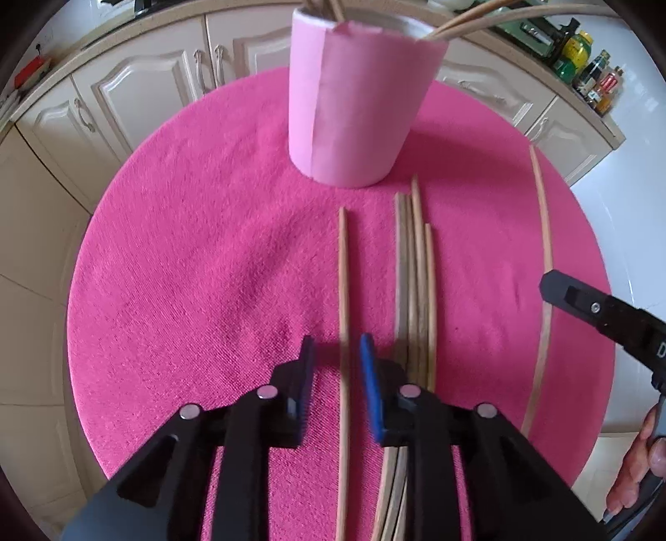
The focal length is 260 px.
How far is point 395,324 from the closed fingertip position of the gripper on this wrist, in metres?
0.036

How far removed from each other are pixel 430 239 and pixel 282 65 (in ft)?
1.656

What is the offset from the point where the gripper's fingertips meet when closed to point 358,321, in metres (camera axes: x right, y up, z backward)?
(0.013, 0.011, -0.009)

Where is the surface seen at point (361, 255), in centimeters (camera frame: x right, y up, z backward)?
(1.6, 1.4, -15.2)

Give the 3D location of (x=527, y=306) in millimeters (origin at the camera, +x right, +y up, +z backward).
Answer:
(150, -22, -158)

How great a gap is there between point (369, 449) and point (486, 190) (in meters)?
0.219

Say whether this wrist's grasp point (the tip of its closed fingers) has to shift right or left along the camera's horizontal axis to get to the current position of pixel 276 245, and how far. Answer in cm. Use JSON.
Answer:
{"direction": "left", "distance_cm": 3.4}

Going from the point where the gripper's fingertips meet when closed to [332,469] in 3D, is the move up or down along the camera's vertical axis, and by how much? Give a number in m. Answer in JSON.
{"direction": "down", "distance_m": 0.068}

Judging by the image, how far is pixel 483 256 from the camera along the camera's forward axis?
0.541 feet

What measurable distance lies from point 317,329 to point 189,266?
0.085 m

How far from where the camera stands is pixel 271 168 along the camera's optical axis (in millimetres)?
164

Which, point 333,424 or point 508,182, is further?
point 508,182

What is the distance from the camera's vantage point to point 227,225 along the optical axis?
5.79 inches

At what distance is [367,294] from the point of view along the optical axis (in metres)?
0.145

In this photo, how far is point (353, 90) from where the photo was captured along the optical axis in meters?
0.095

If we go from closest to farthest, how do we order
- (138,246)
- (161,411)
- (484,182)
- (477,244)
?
(161,411)
(138,246)
(477,244)
(484,182)

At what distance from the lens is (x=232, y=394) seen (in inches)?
4.61

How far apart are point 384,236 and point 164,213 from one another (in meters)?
0.151

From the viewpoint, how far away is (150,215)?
14.2 centimetres

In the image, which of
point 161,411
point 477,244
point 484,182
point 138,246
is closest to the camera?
point 161,411

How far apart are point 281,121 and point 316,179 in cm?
7.5

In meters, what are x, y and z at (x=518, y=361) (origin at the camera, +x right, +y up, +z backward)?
(0.132, -0.060, -0.144)

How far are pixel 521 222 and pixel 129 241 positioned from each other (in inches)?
12.54

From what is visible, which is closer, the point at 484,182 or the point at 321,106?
the point at 321,106

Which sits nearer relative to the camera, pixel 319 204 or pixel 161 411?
pixel 161 411

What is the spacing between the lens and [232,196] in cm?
15.4

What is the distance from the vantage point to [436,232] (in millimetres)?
165
